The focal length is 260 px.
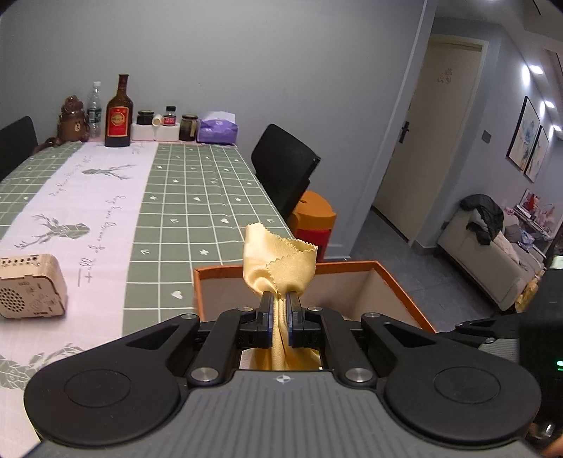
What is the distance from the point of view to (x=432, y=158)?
2.110 metres

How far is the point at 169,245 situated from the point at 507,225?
3536mm

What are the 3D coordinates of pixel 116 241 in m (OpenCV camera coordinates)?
(-0.277, 0.009, 0.376)

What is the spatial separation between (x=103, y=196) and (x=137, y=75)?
59.8cm

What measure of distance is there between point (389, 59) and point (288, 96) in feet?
1.952

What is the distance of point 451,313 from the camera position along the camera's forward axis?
1591mm

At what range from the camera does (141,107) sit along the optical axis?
0.818 meters

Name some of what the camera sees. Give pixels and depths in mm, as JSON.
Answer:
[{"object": "table", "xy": [197, 197], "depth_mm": 566}, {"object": "red label", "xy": [119, 112], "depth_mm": 666}]

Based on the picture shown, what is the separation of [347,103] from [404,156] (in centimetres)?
166.5

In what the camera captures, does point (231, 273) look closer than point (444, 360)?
No

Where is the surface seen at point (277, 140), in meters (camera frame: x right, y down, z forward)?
(-0.017, -0.310, 0.819)

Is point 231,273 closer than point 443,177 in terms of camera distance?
Yes

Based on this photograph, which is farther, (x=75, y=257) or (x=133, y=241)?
(x=133, y=241)

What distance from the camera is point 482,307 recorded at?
172.8cm

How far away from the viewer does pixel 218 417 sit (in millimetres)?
44

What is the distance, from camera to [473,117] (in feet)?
5.260

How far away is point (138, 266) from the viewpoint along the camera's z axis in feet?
1.144

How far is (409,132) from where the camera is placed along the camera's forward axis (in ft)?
7.779
